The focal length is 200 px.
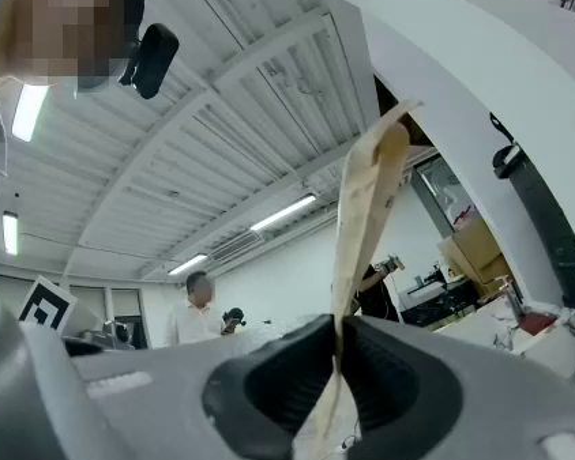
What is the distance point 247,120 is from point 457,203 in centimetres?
227.7

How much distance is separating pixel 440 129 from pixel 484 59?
101.2 cm

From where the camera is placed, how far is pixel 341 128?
2.378 meters

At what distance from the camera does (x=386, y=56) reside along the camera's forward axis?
128.9cm

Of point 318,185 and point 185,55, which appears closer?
point 185,55

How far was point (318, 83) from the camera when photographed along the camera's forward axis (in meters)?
1.733

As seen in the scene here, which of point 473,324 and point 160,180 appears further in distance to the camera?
point 160,180

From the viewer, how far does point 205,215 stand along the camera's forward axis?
3.391m

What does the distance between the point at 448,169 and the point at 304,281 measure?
3.195m

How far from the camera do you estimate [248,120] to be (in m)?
1.982

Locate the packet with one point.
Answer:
(365, 204)

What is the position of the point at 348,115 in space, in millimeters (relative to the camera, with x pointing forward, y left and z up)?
(2184, -685, 1390)

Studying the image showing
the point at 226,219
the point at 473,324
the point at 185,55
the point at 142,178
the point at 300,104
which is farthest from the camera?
the point at 226,219

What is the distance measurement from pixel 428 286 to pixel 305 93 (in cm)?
221.5

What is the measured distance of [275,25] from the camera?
1169mm

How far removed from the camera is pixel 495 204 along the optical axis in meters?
0.785

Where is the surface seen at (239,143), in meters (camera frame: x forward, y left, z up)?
(2.245, 0.569, 0.959)

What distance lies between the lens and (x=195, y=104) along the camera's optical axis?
146.7 cm
